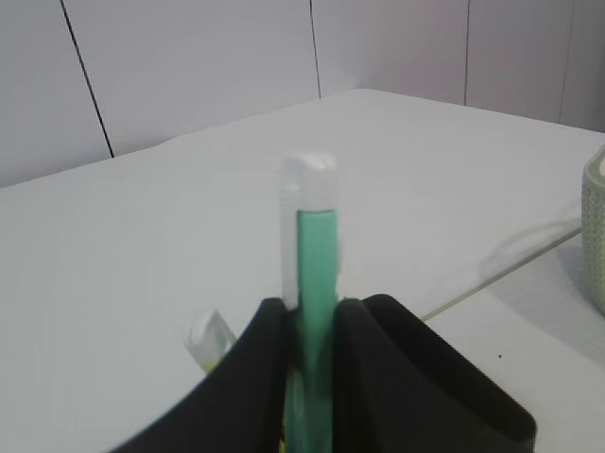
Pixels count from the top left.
Question: Which direction, left or right, aligns the end effector with the pen holder located at (589, 193)? Use a full sentence.
Answer: To center on the pen holder located at (589, 193), the arm must translate right.

Question: In the tool frame, what is the left/right and up/down move toward the green-bodied pen located at (309, 238)? Use a full sentence.
Answer: The horizontal and vertical correction to target the green-bodied pen located at (309, 238) is 0.1 cm left and 2.9 cm up.

Question: Along the direction of approach, how far does the pen holder located at (589, 193) lie ahead of the tips? Use a full sentence.
Answer: The fingertips would draw even with the pen holder located at (589, 193) after a forward move of 15.4 cm.

